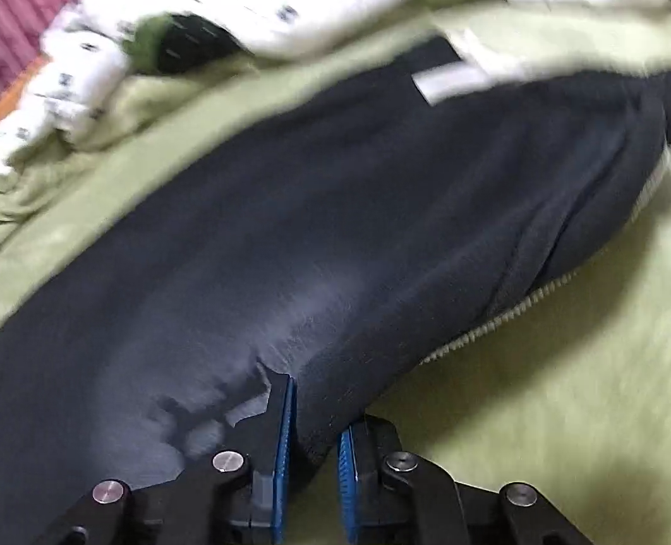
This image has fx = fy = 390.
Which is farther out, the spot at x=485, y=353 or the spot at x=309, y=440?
The spot at x=485, y=353

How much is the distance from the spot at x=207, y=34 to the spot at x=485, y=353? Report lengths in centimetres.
54.6cm

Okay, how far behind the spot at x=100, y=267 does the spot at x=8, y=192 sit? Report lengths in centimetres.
24.4cm

